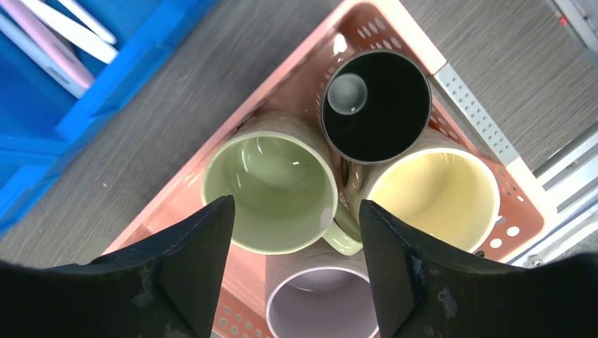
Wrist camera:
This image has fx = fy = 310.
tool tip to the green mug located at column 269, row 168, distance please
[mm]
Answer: around 130 mm
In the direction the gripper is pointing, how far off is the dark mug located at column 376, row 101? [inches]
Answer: around 4.4 in
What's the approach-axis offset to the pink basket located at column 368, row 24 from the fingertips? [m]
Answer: around 0.116 m
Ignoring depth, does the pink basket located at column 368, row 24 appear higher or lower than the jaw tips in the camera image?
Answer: higher
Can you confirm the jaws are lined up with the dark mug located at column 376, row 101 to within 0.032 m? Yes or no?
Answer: no
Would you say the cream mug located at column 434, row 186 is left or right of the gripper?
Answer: right
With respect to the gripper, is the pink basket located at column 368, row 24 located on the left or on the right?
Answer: right
